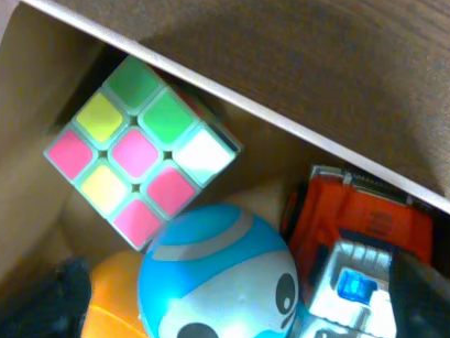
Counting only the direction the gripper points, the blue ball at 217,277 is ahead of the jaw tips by 1.6 centimeters.
